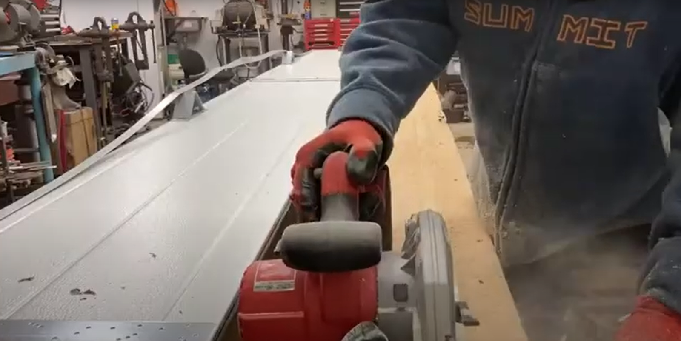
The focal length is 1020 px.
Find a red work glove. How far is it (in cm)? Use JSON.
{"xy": [324, 147], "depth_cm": 122.1}
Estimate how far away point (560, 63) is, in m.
1.277
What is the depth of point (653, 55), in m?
1.233
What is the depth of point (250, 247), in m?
1.357
